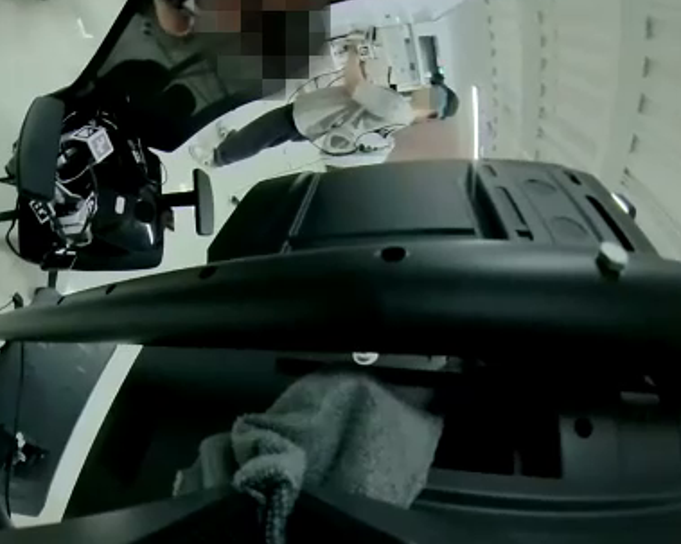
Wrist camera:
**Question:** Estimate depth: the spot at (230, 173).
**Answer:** 218.3 cm.

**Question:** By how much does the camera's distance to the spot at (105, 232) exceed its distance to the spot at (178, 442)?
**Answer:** 42.1 cm.

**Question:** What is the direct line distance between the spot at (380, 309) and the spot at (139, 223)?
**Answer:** 85.6 cm.

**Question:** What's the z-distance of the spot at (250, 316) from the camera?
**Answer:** 12.2 cm.

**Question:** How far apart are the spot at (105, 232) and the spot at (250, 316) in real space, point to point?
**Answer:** 75.4 cm.

